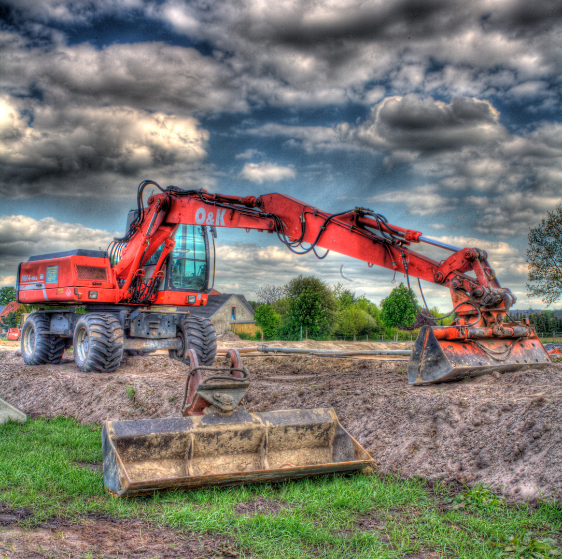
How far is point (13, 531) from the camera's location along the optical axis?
287 centimetres

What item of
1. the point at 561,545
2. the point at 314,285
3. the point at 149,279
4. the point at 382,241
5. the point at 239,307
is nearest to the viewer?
the point at 561,545

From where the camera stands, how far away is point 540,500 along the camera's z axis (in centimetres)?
331

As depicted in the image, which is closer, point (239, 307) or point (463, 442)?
point (463, 442)

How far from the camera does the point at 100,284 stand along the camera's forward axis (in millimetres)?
9945

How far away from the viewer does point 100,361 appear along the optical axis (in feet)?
30.0

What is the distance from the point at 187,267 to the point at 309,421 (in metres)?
6.71

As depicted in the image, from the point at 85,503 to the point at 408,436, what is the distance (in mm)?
2918

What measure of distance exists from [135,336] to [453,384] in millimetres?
6621

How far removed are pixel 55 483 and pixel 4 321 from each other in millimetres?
65742

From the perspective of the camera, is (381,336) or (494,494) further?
(381,336)

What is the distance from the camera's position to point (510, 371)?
21.4 ft

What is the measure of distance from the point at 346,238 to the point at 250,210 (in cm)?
205

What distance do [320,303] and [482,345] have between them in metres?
24.9

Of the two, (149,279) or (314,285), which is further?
(314,285)

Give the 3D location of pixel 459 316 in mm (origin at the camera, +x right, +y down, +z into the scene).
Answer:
(2531, 527, 6734)

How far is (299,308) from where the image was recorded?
31.6 m

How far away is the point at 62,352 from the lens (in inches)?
471

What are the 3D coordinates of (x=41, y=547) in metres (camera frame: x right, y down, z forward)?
(-1.35, 1.52, 2.68)

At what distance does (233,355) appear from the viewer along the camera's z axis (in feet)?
15.4

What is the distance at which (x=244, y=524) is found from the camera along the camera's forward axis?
3115 millimetres

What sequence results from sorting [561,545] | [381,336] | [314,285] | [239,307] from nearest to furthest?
[561,545], [314,285], [381,336], [239,307]

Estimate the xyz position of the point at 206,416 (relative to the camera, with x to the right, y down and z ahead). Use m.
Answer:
(-0.65, 1.18, 4.09)
